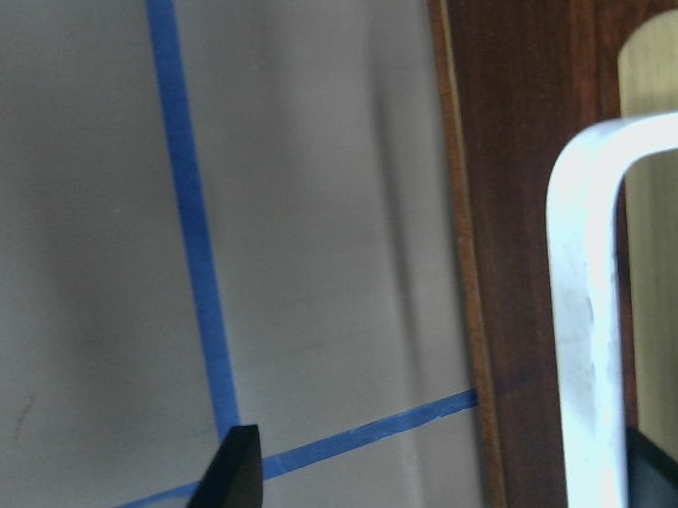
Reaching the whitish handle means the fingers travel 3.3 centimetres to the right, 4.5 centimetres up and 2.9 centimetres back.
